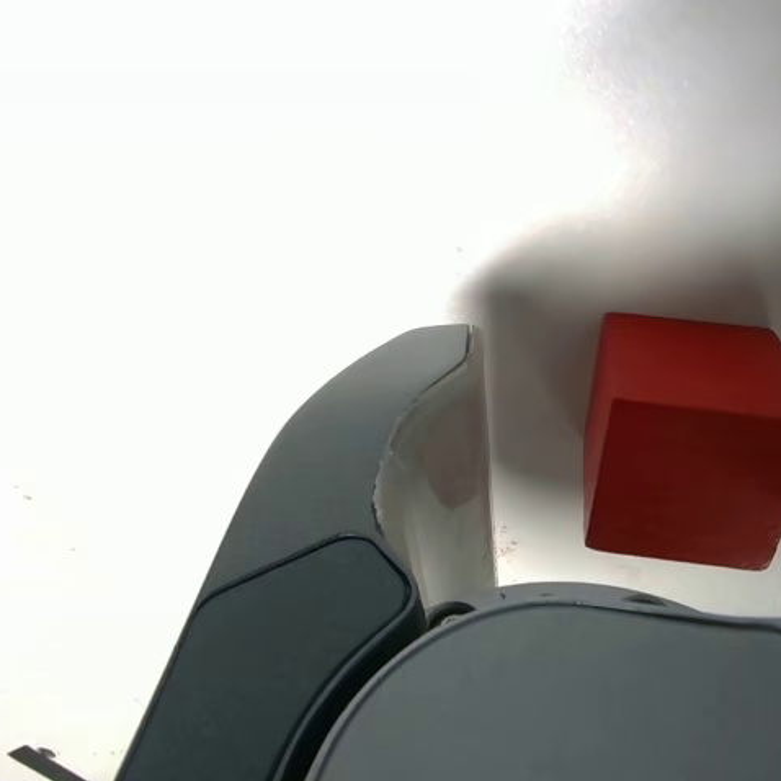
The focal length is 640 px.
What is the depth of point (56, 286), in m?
0.174
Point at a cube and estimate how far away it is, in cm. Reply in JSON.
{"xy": [696, 440], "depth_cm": 12.5}
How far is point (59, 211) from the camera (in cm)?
16.2
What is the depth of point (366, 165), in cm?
14.5
